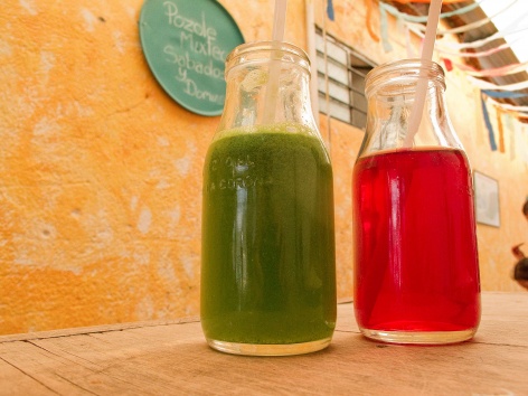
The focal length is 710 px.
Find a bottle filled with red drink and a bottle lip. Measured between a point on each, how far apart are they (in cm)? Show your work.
Bottle filled with red drink: pixel (413, 214), depth ≈ 34.4 cm
Bottle lip: pixel (266, 54), depth ≈ 35.3 cm
Gap in the image plane ≈ 10.6 cm
Depth gap = 35.3 − 34.4 = 0.9 cm
Distance = √(gap in the image plane² + depth gap²) = √(10.6² + 0.9²) = 10.6 cm
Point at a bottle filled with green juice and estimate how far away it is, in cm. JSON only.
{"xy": [267, 211], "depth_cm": 32.4}
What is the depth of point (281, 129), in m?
0.337
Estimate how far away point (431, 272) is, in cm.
33.7
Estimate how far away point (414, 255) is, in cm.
34.0
